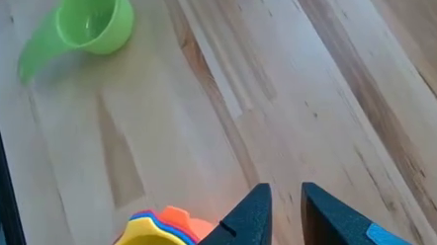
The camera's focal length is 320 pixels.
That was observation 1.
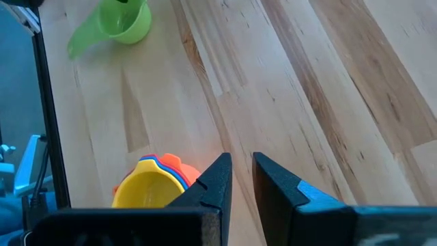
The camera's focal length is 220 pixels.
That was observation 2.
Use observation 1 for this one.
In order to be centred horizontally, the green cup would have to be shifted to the right.
